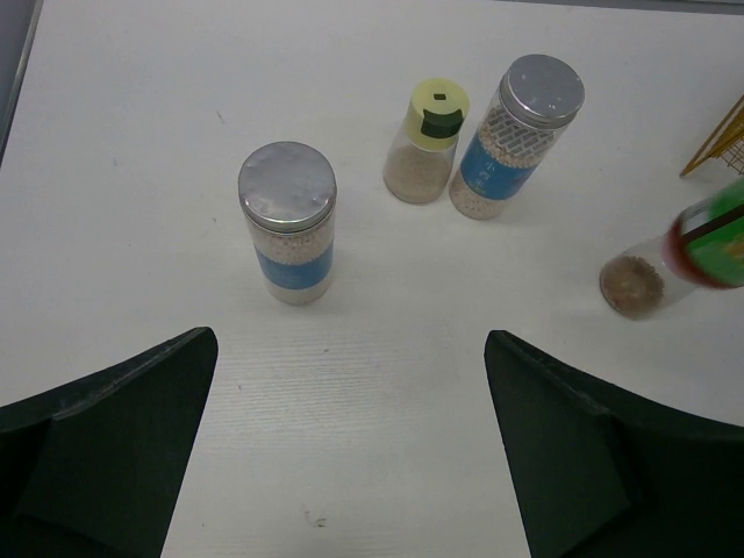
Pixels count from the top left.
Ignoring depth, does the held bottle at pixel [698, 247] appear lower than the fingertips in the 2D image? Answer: no
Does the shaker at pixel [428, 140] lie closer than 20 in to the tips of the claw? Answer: yes
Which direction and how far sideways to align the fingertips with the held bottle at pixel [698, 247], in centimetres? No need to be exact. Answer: 25 cm to the right
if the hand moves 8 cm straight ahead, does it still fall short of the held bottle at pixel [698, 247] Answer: yes
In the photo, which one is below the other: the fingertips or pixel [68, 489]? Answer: pixel [68, 489]
